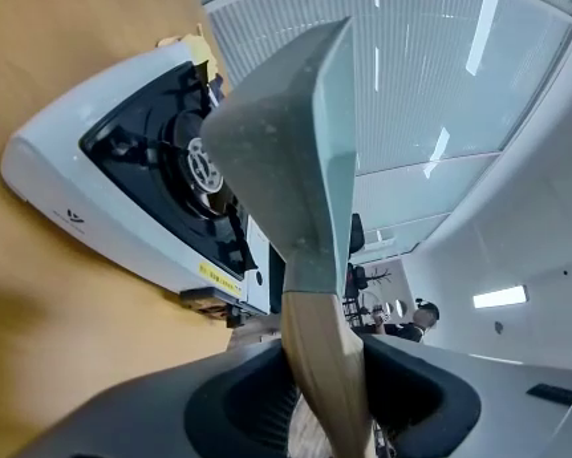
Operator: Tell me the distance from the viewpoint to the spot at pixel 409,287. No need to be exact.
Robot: Roughly 3.3 metres.
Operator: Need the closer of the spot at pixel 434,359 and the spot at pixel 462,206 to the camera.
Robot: The spot at pixel 434,359 is nearer.
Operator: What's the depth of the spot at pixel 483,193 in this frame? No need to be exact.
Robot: Roughly 1.4 metres.
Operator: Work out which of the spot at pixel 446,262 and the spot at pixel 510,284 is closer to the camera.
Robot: Closer: the spot at pixel 510,284
